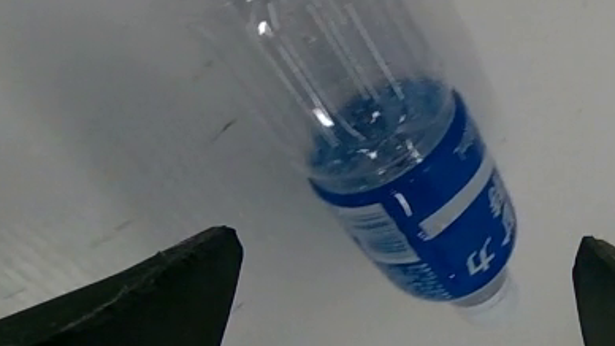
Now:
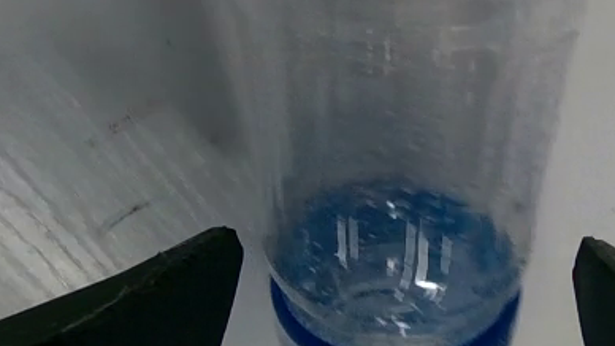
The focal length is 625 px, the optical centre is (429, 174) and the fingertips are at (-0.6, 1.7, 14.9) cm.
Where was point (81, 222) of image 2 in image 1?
[193, 139]
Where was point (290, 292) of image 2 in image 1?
[329, 178]
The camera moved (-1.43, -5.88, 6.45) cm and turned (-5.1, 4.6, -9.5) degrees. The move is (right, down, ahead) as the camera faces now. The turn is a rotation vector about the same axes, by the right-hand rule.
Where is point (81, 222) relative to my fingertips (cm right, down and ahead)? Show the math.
Match in image 1: (193, 139)
Lens distortion: small
With the camera's turn undone = (193, 139) rotated by (5.1, -4.6, 9.5) degrees = (145, 36)
Parallax in y = 36 - 222 = -186 px
Pixels from centre = 36 - 174 = -138 px
Depth = (focal length * move down - pixels from centre * move ahead) / parallax = (625 * (-5.88) - (-138) * 6.45) / (-186) = (-3675 - (-890.1)) / (-186) = -2784.9 / (-186) = 15.0 cm
Right of the camera = (x - centre x) * depth / focal length = (81 - 429) * 15.0 / 625 = -8.4 cm
Down from the camera = (y - centre y) * depth / focal length = (222 - 174) * 15.0 / 625 = 1.2 cm
Offset = (right, down, depth) - fingertips = (-8.4, 1.2, 15.0) - (-0.6, 1.7, 14.9) = (-7.8, -0.5, 0.1) cm
Would the fingertips close on that exact spot? no
